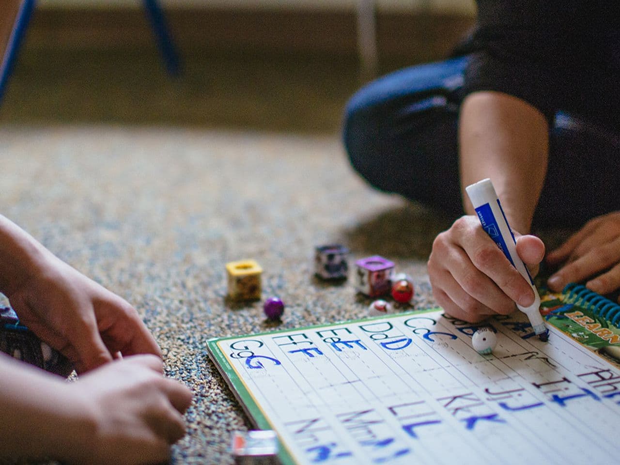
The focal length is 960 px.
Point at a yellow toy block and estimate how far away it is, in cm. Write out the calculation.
Pixel: (243, 279)
Endpoints: (242, 259), (245, 299)
Apparent span = √((245 - 242)² + (299 - 259)²) = 40 px
Real span ≈ 3.0 cm
Distance from the camera = focal length · real span / apparent span = 960 · 3.0 / 40 = 72.0 cm
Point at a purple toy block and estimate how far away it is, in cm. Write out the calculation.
Pixel: (374, 276)
Endpoints: (369, 296), (378, 255)
Apparent span = √((378 - 369)² + (296 - 255)²) = 42 px
Real span ≈ 3.2 cm
Distance from the camera = focal length · real span / apparent span = 960 · 3.2 / 42 = 73.1 cm
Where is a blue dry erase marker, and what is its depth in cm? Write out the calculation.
Pixel: (504, 242)
Endpoints: (477, 183), (546, 339)
Apparent span = √((546 - 477)² + (339 - 183)²) = 171 px
Real span ≈ 10.5 cm
Distance from the camera = focal length · real span / apparent span = 960 · 10.5 / 171 = 58.9 cm
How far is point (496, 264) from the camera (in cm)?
59.1
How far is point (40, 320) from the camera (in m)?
0.573
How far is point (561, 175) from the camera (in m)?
0.820
